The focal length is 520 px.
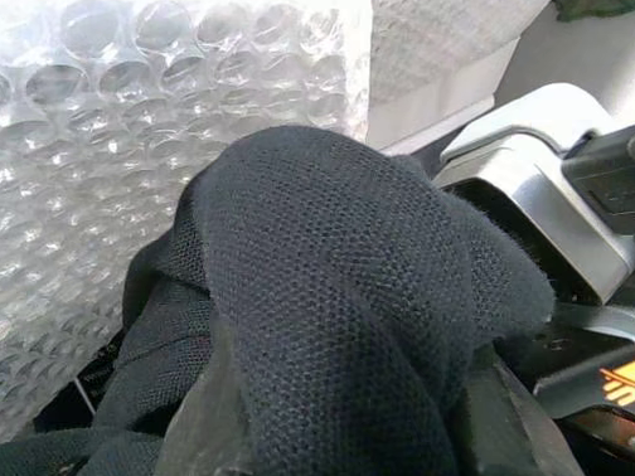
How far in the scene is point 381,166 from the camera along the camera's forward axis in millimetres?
67

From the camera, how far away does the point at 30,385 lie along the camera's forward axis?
0.15 metres

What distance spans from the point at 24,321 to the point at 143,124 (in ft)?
0.23

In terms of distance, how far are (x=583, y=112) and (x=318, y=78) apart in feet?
0.21

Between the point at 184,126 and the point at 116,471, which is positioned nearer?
the point at 116,471

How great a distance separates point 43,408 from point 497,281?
15.2cm

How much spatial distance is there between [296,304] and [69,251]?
0.09 m

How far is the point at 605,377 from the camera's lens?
0.11 metres

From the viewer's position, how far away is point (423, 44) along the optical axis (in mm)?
234

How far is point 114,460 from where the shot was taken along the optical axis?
0.09m

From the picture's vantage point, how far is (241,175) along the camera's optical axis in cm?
7.0

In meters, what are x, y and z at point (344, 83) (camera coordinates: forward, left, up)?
(0.116, -0.006, 0.034)

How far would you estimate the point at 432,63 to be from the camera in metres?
0.26

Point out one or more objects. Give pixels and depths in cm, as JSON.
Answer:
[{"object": "black garment", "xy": [366, 324], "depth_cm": 5.7}]

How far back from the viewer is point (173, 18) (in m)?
0.09

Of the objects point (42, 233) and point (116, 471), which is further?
point (42, 233)

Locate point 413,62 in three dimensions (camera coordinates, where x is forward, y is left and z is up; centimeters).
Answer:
(24.3, -4.5, 8.2)

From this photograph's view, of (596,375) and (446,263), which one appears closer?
(446,263)
